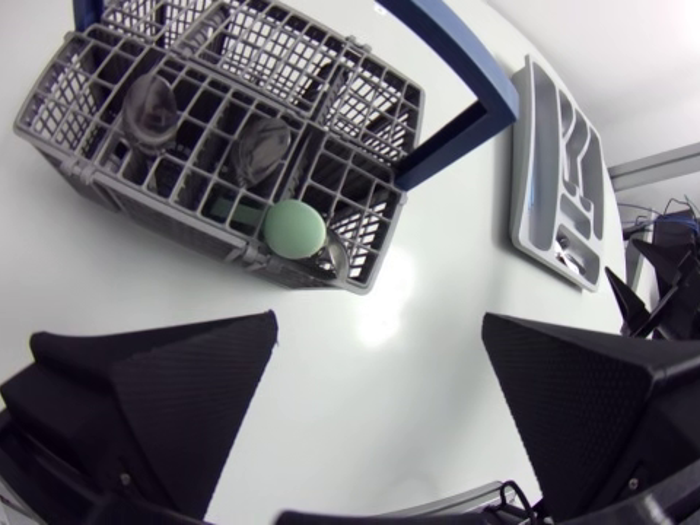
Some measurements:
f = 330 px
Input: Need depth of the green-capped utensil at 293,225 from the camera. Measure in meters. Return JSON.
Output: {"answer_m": 0.134}
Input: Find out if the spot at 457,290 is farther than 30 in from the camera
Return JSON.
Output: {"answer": false}
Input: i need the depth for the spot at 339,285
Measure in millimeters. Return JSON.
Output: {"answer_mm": 164}
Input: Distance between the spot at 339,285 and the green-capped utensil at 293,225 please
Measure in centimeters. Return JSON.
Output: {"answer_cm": 4.3}
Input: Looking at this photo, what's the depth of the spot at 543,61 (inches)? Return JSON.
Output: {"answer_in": 22.4}
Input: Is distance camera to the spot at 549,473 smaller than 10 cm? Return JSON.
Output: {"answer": true}
